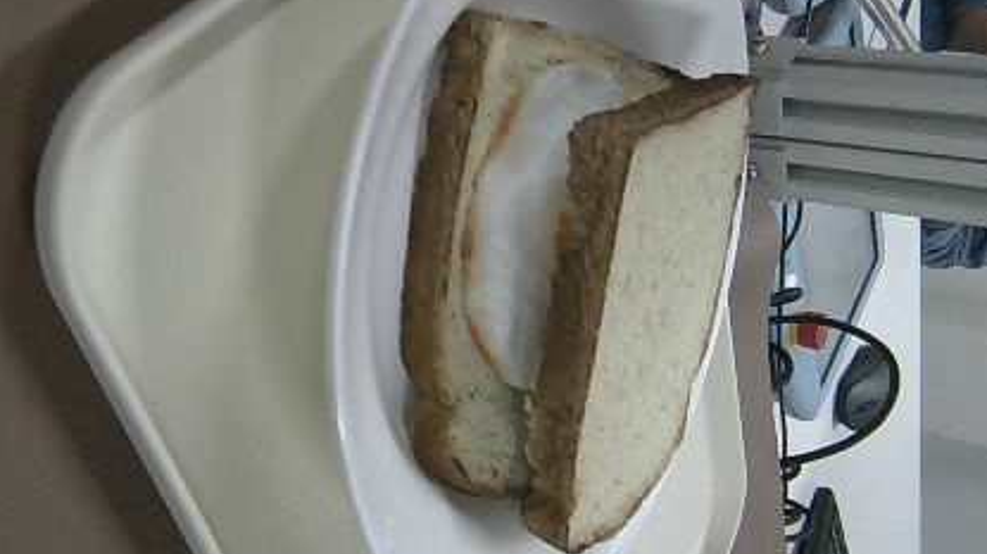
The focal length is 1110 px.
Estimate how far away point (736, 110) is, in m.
0.332
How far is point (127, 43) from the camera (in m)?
0.221
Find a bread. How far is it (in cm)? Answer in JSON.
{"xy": [657, 174], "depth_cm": 30.0}
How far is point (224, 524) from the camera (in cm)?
26.4
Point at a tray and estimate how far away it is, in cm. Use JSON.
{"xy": [191, 170], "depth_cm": 23.9}
